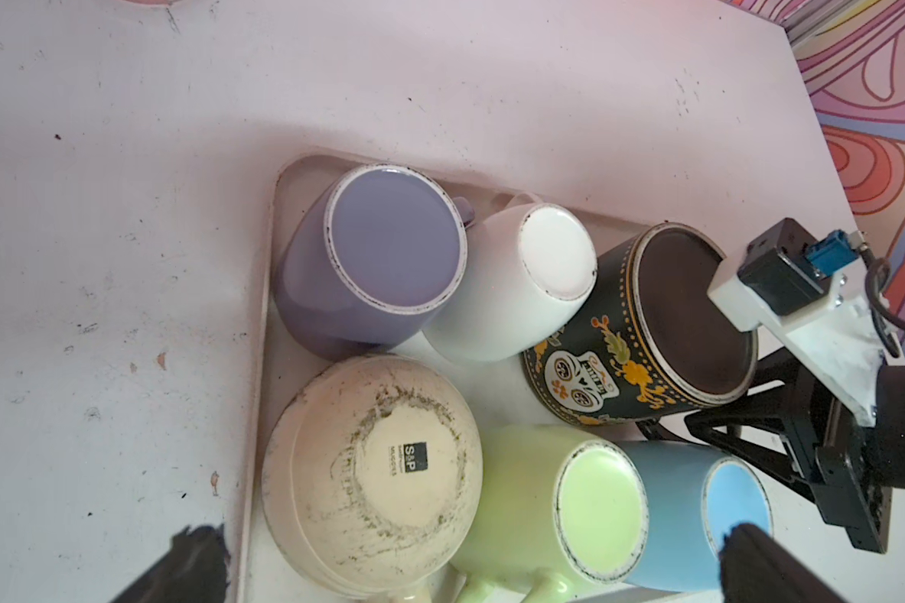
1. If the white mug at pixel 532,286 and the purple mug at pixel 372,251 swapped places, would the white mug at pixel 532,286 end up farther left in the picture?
Yes.
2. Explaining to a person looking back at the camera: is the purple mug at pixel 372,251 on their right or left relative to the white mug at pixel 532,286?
Right.
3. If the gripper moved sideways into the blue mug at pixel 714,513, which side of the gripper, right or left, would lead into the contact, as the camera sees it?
Right.
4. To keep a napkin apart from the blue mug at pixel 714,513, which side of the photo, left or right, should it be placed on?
Left.
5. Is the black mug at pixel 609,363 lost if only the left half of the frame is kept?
Yes.
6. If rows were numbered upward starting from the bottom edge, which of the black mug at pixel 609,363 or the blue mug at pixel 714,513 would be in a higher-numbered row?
The black mug.
